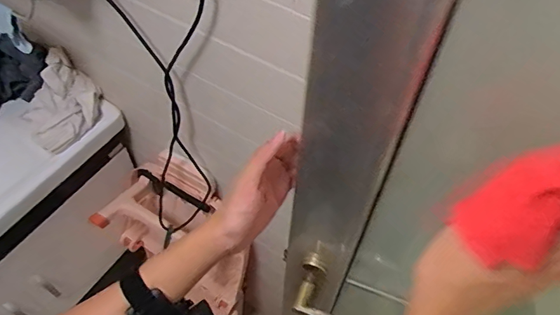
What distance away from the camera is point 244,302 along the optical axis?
1462mm

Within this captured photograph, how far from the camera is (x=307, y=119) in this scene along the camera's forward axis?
13.98 inches

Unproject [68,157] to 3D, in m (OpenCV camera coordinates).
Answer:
(-0.461, 0.001, 0.970)

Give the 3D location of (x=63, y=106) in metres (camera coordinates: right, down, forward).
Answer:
(-0.477, -0.112, 0.979)

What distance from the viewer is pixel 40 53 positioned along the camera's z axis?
3.300ft

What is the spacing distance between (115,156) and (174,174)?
19.6cm

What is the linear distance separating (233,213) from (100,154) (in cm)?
73.3

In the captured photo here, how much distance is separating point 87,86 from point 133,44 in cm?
16.9

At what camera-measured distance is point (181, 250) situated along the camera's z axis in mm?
409

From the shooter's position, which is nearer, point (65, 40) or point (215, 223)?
point (215, 223)

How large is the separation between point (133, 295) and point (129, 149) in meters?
0.780

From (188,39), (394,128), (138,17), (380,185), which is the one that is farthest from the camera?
(138,17)

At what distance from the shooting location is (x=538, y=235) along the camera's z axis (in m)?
0.273

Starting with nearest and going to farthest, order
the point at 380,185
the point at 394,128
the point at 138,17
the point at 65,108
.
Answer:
the point at 394,128
the point at 380,185
the point at 138,17
the point at 65,108

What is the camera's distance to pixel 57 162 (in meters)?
0.962

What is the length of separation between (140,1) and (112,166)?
1.589ft

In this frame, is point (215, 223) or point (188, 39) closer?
point (215, 223)

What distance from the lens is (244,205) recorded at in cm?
39.8

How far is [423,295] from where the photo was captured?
0.341 meters

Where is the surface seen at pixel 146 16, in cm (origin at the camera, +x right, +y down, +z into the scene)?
(-24.5, -26.0, 82.1)

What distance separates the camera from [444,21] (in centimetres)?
26.0

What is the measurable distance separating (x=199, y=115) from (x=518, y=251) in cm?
65.6

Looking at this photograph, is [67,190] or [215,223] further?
[67,190]
